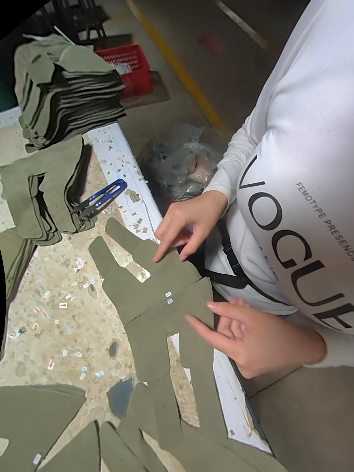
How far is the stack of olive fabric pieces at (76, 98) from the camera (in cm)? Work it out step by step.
Opposite edges: (54, 33), (54, 144)
True size: about 20.7 cm
Apparent size = 144 - 33 = 111 px
Focal length: about 170 px
Distance = focal length * true size / apparent size = 170 * 20.7 / 111 = 31.7 cm
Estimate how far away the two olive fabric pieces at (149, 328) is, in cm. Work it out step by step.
Opposite edges: (135, 235), (212, 436)
True size: about 31.8 cm
Apparent size = sqrt((212 - 135)^2 + (436 - 235)^2) = 215 px
Distance = focal length * true size / apparent size = 170 * 31.8 / 215 = 25.1 cm
